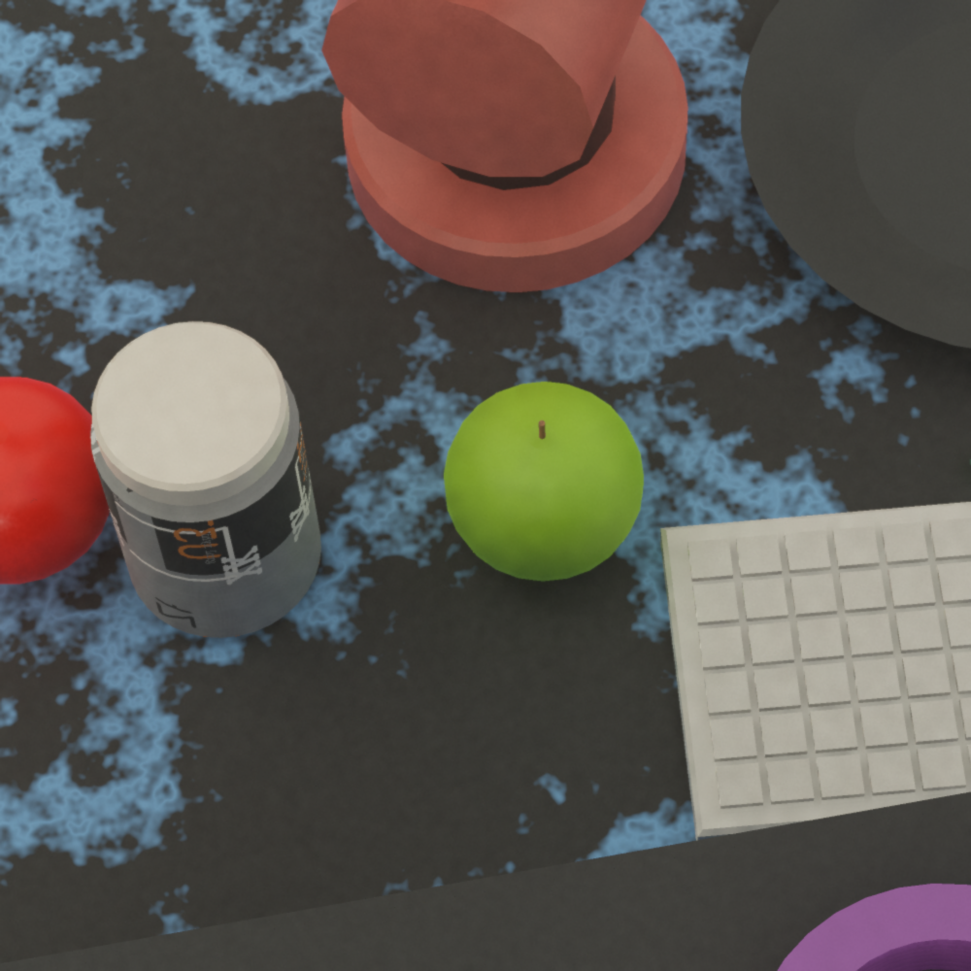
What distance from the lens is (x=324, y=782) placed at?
1.142 meters

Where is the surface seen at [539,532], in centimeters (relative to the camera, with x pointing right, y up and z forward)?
(2.0, -1.8, 112.7)

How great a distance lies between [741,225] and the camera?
1.255 meters

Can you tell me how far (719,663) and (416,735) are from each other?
0.120m

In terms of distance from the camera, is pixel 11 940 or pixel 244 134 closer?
pixel 11 940

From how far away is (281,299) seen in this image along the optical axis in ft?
4.085

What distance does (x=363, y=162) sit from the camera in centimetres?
123.4

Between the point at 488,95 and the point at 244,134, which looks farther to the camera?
the point at 244,134

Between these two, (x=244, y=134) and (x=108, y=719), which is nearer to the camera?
(x=108, y=719)

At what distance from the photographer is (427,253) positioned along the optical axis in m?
1.230

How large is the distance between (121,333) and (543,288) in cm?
17.6

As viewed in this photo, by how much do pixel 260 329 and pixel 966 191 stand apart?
11.86 inches

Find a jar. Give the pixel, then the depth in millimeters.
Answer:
(206, 479), 1065 millimeters

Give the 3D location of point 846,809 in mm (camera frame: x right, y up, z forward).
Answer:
(135, -121, 1115)

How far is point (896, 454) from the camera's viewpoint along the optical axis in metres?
1.201

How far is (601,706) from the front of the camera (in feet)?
3.783

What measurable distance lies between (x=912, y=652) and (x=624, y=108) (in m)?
0.264

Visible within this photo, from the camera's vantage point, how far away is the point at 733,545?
1.168 m
